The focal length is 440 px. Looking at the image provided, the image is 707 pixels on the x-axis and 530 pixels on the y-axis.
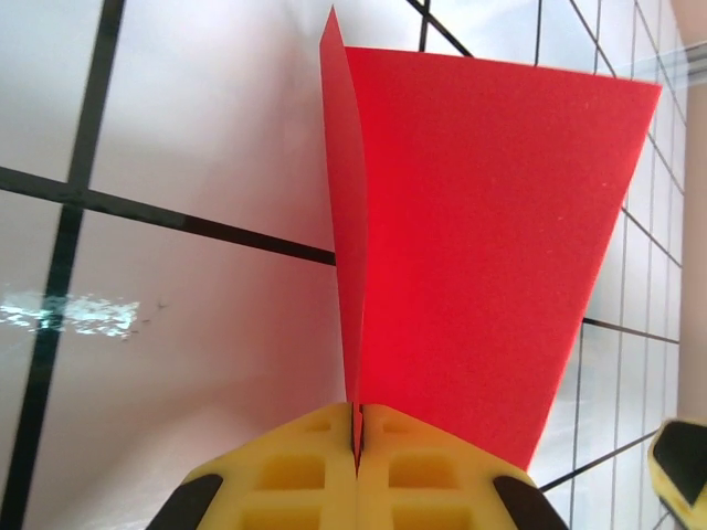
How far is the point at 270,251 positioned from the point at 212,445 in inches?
1.95

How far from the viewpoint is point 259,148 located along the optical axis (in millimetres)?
112

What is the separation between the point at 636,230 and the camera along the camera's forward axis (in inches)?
15.75

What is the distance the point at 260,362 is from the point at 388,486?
0.06 m

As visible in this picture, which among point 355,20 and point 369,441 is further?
point 355,20

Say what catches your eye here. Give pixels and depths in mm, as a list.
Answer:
- paper plane (486, 221): 104 mm

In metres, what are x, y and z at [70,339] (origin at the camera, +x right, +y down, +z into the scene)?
(-0.054, 0.014, 0.083)

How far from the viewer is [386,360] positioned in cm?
11.2

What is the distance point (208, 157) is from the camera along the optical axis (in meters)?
0.10

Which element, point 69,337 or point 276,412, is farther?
point 276,412

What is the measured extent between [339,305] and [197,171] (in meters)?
0.06

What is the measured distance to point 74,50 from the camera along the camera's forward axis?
8.3 centimetres

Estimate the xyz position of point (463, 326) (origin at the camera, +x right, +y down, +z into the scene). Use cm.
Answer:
(2.8, 1.5, 10.8)

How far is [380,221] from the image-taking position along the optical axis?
0.360 ft

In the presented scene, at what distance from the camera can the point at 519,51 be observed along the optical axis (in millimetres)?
223

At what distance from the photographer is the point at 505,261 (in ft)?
0.34

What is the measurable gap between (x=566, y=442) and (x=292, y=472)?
0.842 feet

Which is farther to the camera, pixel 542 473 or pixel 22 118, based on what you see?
pixel 542 473
